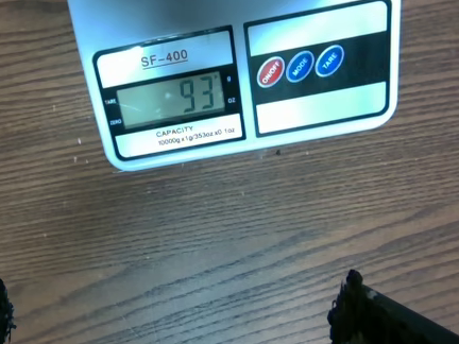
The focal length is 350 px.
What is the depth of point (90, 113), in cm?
19.3
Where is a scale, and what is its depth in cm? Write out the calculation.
Location: (233, 69)
Edge pixels: (86, 78), (397, 78)
Apparent size = 397 - 86 = 311 px
Real size ≈ 15.4 cm
Depth = focal length * real size / apparent size = 350 * 15.4 / 311 = 17.3 cm
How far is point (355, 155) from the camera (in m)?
0.196
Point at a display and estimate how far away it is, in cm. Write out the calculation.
Location: (183, 97)
Edge pixels: (120, 109), (222, 90)
Apparent size = sqrt((222 - 120)^2 + (109 - 90)^2) = 104 px
Real size ≈ 5.2 cm
Depth = focal length * real size / apparent size = 350 * 5.2 / 104 = 17.5 cm
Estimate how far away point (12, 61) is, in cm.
18.7
